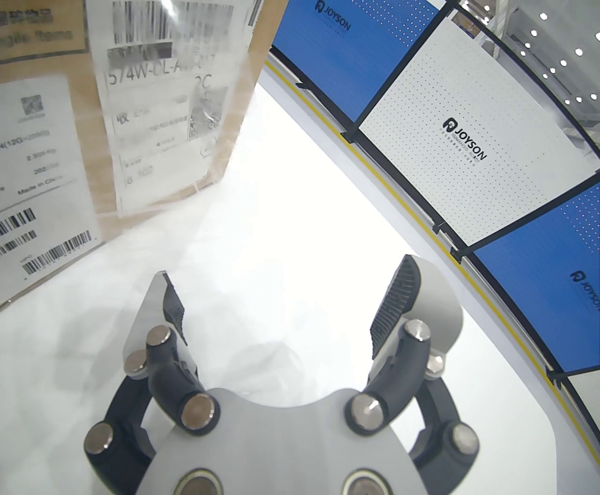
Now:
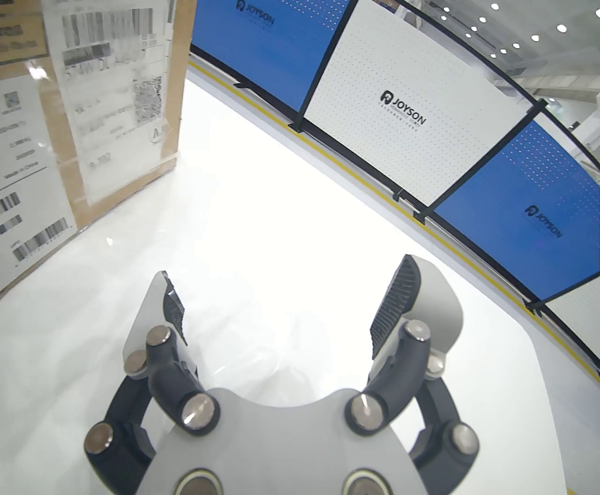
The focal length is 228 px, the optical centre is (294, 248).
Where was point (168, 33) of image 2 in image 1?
[246, 37]
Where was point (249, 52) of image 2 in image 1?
[317, 53]
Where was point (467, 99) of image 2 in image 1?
[537, 144]
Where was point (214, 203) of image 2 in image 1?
[253, 226]
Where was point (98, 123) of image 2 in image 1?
[143, 135]
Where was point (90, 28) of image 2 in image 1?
[149, 22]
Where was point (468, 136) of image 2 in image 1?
[529, 183]
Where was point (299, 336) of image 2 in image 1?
hidden
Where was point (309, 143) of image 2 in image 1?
[358, 155]
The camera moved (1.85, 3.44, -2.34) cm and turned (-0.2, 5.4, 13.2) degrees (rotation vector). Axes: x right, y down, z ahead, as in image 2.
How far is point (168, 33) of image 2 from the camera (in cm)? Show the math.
Same point in image 1: (246, 37)
Lens distortion: too large to triangulate
Depth by eye ≈ 12.4 cm
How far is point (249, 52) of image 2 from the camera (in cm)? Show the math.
Same point in image 1: (317, 53)
Lens distortion: too large to triangulate
Depth by eye ≈ 165.5 cm
